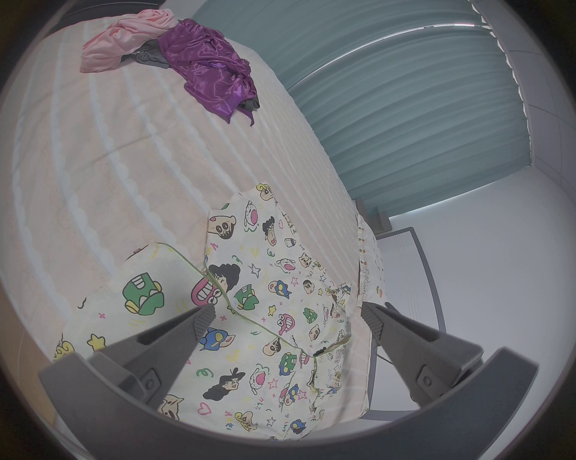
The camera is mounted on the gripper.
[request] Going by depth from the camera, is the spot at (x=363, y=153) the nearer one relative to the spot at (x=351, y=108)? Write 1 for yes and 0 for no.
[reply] 0
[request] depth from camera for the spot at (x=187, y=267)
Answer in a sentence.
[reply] That's 6.7 inches.
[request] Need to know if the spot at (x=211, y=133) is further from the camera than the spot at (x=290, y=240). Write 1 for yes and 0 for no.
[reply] 0
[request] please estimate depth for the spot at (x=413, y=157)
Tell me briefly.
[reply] Close to 43.8 inches.
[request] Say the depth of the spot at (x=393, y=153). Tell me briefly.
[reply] About 46.0 inches.
